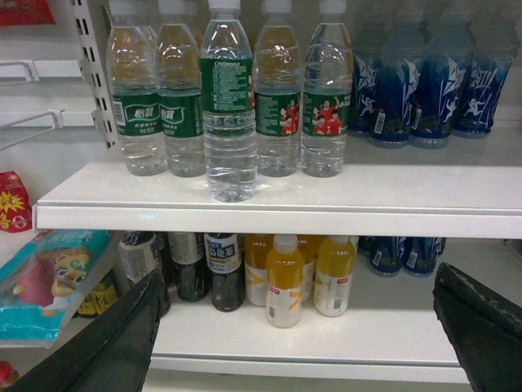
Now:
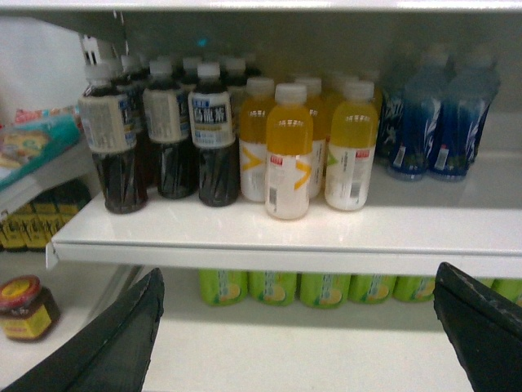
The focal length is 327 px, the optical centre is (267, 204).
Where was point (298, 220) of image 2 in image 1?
[292, 327]
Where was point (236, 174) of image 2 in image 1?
[242, 286]
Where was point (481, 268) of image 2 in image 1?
[434, 374]
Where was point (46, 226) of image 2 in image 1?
hidden
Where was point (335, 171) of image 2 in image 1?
[321, 289]
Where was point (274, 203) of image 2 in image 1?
[273, 317]
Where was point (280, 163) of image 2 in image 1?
[277, 293]
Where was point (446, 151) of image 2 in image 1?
[415, 254]
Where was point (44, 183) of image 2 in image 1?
[86, 292]
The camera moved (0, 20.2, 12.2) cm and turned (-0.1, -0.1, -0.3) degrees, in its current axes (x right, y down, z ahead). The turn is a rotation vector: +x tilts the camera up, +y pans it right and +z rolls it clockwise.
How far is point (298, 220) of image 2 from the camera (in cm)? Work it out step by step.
In image 1: (292, 327)
Lens distortion: small
Without the rotation = (292, 327) rotated by (0.1, 0.1, 0.3) degrees = (292, 326)
Shift in y = 326 - 220 = 106 px
Pixels from centre = 326 - 204 = 122 px
Depth = (focal length * move down - pixels from centre * move ahead) / shift = (327 * 20.2 - 122 * 12.2) / 106 = (6605.4 - 1488.4) / 106 = 5117 / 106 = 48.3 cm
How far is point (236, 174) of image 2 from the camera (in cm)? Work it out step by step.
In image 1: (242, 286)
Lens distortion: small
Without the rotation = (242, 286) rotated by (0.1, 0.1, 0.3) degrees = (242, 285)
Shift in y = 285 - 174 = 111 px
Pixels from centre = 285 - 204 = 81 px
Depth = (focal length * move down - pixels from centre * move ahead) / shift = (327 * 20.2 - 81 * 12.2) / 111 = (6605.4 - 988.2) / 111 = 5617.2 / 111 = 50.6 cm
